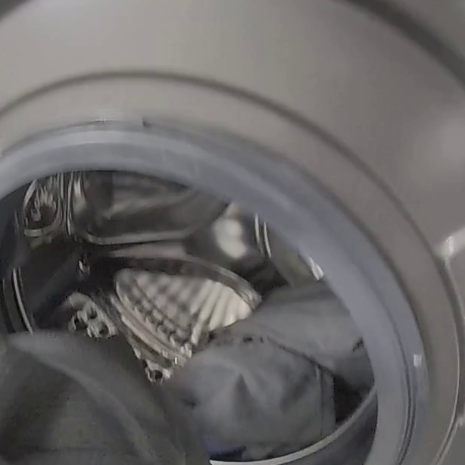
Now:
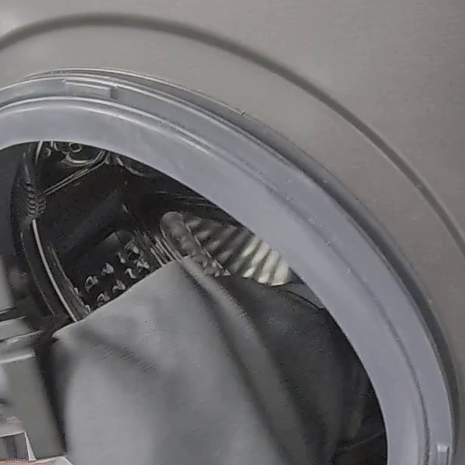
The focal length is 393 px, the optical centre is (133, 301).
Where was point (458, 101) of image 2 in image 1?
[374, 105]
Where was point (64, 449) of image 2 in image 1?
moved
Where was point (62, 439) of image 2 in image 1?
moved
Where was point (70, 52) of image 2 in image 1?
[101, 96]
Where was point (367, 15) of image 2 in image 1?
[316, 61]
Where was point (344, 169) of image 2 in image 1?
[309, 160]
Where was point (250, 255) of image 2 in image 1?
[203, 304]
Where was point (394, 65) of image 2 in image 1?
[334, 89]
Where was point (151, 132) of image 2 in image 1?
[171, 150]
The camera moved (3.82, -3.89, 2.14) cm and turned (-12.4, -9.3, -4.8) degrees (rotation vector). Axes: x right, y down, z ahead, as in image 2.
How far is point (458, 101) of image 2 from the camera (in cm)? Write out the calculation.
Same point in image 1: (374, 105)
Lens distortion: too large to triangulate
Depth by eye ≈ 5.7 cm
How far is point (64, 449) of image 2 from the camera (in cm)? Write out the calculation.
Same point in image 1: it moved, so can't triangulate
Depth by eye ≈ 16.1 cm
